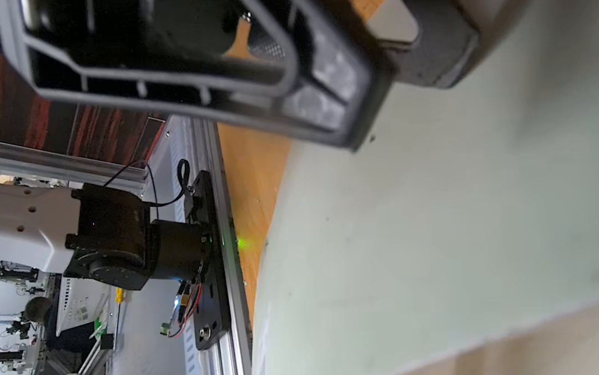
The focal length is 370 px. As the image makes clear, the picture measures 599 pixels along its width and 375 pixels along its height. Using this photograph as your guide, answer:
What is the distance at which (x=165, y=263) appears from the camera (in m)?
0.390

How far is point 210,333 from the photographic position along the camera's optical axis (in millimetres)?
385

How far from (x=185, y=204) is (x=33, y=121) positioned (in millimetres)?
347

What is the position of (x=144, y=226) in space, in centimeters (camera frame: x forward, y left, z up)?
(37.3, 16.1, -3.8)

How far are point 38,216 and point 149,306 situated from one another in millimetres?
328

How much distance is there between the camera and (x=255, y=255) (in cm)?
36.2

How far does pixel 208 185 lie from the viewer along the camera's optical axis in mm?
466

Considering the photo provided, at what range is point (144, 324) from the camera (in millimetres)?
593

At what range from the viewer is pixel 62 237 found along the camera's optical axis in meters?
0.301

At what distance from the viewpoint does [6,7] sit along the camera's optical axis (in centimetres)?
7.4

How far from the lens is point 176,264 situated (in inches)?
15.66

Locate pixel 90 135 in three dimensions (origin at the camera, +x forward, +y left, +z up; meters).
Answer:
(0.661, 0.383, 0.088)

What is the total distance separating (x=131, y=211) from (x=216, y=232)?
4.01 inches

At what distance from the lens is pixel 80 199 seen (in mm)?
326

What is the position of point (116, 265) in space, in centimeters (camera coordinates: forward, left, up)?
(34.1, 17.4, -6.9)
